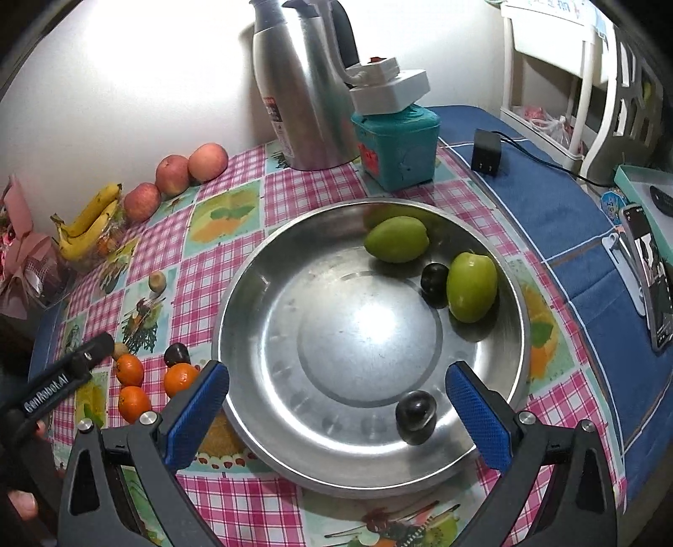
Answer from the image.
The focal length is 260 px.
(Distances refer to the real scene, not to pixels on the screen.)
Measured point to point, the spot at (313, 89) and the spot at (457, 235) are 23 cm apart.
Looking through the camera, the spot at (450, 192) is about 26 cm away.
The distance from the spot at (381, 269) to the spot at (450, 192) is 14 cm.
